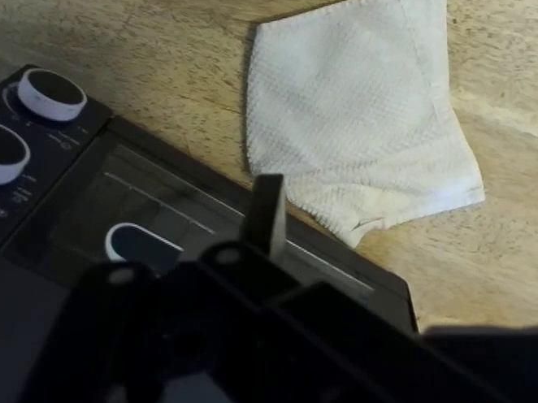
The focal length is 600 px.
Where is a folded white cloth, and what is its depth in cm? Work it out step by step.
Position in the image: (355, 88)
Endpoints: (339, 2), (374, 230)
Size in the image = √((374 − 339)² + (230 − 2)²) = 231 px
True size ≈ 20.4 cm
Depth = focal length × true size ÷ size in the image = 600 × 20.4 ÷ 231 = 53.0 cm
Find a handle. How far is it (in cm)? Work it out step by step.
Position in the image: (138, 243)
Endpoints: (104, 238), (180, 255)
Size in the image = √((180 − 104)² + (255 − 238)²) = 78 px
True size ≈ 3.9 cm
Depth = focal length × true size ÷ size in the image = 600 × 3.9 ÷ 78 = 30.0 cm
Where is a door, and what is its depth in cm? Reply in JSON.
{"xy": [158, 182], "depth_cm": 43.3}
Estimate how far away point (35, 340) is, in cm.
30.2
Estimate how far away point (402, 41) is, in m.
0.482
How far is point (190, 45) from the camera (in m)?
0.480
